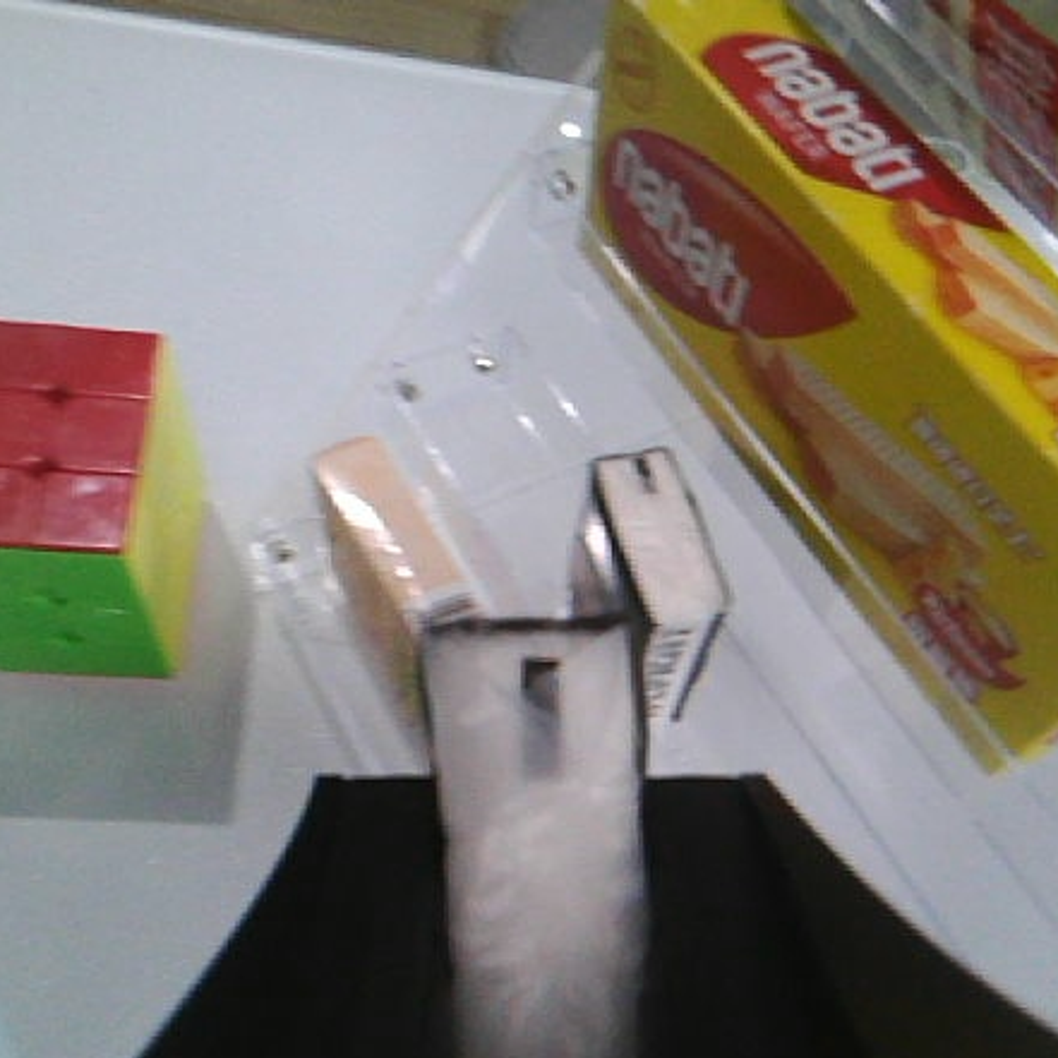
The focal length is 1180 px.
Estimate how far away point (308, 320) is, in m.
0.541
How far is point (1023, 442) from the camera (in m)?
0.240
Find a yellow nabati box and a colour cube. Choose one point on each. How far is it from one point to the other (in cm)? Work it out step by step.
Yellow nabati box: at (1042, 517), depth ≈ 24.3 cm
Colour cube: at (17, 505), depth ≈ 36.8 cm
Gap across the image ≈ 26.2 cm
Depth gap = 36.8 − 24.3 = 12.5 cm
Distance = √(gap across the image² + depth gap²) = √(26.2² + 12.5²) = 29.0 cm
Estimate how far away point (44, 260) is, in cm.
54.3
